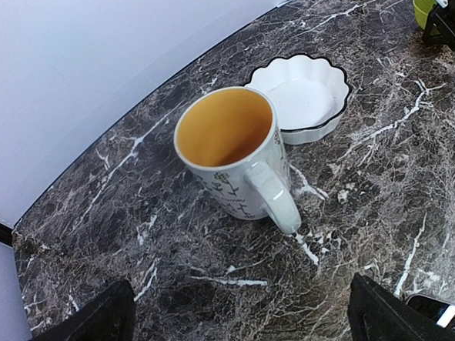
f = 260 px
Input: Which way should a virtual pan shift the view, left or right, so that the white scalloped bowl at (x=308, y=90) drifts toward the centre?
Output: right
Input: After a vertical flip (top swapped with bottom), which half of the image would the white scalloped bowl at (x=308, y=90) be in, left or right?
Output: right
